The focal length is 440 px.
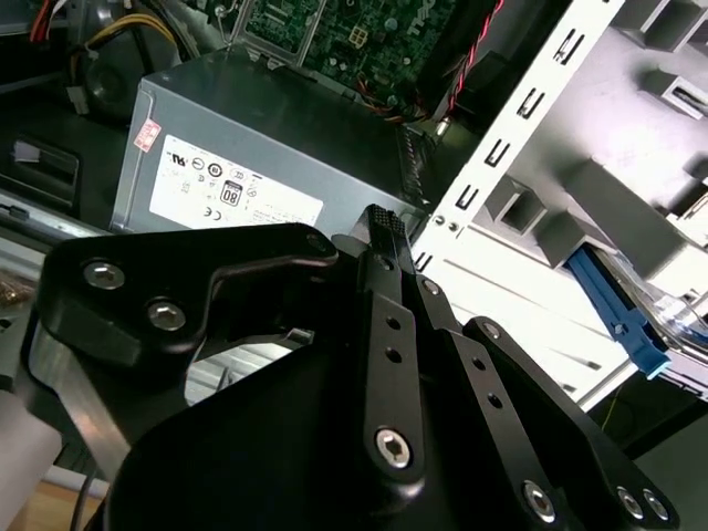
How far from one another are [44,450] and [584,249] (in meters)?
0.503

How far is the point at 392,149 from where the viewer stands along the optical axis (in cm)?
26.6

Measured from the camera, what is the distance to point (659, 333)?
26.2 cm

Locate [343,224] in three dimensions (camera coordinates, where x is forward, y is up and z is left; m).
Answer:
(0.216, 0.019, 0.005)

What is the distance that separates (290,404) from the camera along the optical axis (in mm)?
73

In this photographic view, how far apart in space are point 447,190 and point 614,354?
383mm

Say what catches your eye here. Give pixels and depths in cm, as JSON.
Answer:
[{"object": "disk", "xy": [616, 304], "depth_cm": 29.3}]

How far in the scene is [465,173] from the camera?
183mm

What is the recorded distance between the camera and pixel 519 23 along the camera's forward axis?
0.536ft

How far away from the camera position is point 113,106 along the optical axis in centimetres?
33.4

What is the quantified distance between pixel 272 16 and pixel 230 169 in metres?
0.147

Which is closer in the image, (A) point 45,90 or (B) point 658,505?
(B) point 658,505

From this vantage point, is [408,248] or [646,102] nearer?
[408,248]

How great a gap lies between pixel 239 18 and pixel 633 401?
188.9cm

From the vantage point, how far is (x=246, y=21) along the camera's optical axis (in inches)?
10.93

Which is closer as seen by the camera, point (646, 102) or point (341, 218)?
point (341, 218)

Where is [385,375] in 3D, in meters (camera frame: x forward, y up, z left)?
(0.077, -0.020, -0.006)

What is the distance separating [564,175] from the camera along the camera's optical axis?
35.4cm
